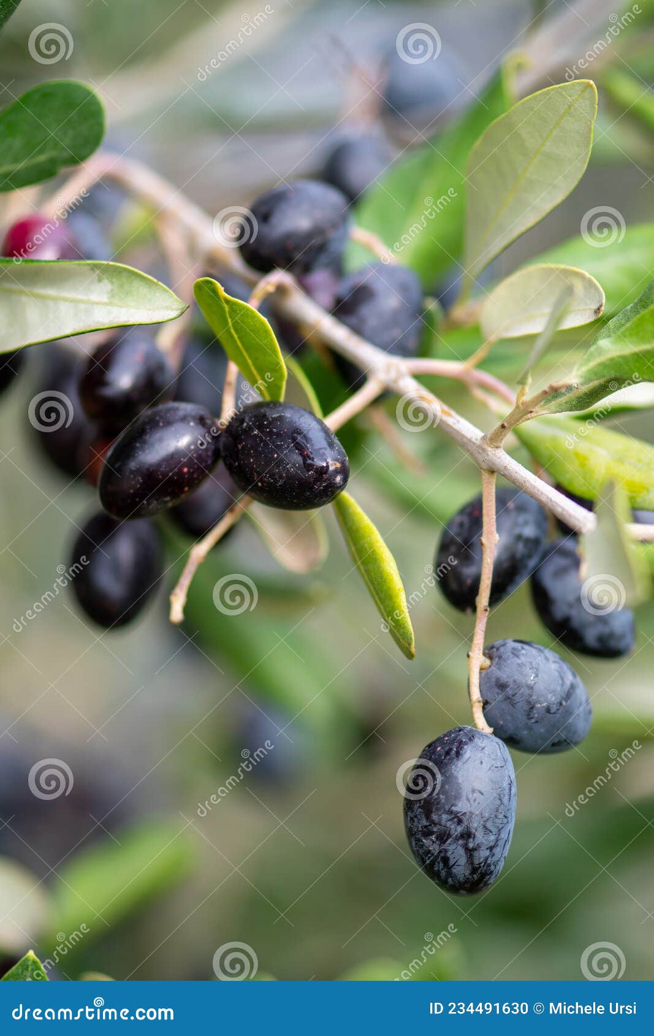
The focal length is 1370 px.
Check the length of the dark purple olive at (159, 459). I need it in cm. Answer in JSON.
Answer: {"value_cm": 2.0}
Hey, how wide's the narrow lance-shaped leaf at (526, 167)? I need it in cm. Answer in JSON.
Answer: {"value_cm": 1.5}
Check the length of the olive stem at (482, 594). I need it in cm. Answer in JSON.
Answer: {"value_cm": 3.4}
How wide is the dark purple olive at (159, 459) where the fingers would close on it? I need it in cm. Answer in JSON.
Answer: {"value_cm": 1.2}
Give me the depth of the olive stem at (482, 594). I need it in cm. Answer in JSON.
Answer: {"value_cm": 18.1}
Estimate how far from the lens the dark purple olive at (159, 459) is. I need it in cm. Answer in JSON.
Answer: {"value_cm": 18.8}
